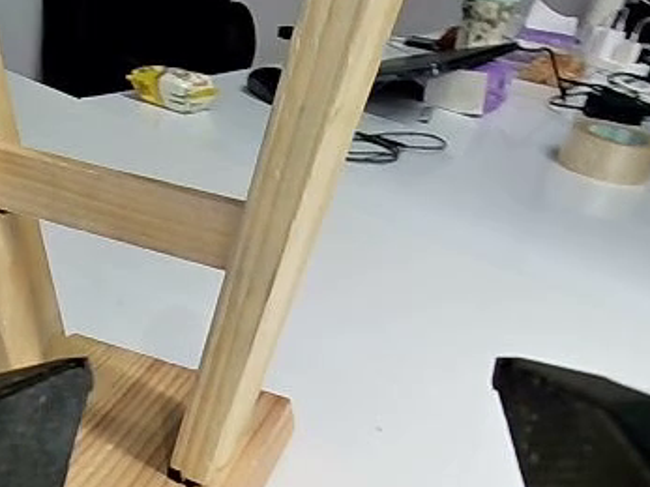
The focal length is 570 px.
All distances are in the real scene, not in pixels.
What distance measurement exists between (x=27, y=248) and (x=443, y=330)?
0.27m

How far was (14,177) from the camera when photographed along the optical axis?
21.1 cm

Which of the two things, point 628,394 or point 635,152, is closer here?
point 628,394

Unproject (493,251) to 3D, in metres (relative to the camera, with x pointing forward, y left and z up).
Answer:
(0.515, -0.149, -0.009)

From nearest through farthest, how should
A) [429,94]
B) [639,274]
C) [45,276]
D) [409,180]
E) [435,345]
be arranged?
[45,276] → [435,345] → [639,274] → [409,180] → [429,94]

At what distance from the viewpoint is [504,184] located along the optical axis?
66.9 centimetres

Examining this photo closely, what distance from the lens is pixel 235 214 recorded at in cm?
19.4

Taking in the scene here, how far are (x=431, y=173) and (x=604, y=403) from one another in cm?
61.0

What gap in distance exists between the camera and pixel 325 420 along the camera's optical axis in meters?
0.30

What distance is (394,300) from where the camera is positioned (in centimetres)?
42.0

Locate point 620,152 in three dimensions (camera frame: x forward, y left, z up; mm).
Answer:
(705, -345, 102)

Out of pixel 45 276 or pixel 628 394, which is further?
pixel 45 276

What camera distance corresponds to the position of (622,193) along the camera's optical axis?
68.9 centimetres

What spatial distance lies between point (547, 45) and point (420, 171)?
27.14 inches

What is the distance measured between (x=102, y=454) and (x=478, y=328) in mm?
270

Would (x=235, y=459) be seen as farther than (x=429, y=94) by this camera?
No

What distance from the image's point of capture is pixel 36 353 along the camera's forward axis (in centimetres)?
25.1

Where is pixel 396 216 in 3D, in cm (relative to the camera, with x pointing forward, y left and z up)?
(55.1, -6.7, 2.4)

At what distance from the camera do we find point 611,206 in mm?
648

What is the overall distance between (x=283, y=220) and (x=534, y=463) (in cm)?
11.6

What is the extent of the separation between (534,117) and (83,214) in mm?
864

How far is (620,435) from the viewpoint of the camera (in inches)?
2.59

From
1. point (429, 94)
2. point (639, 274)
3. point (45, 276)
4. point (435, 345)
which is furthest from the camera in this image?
point (429, 94)
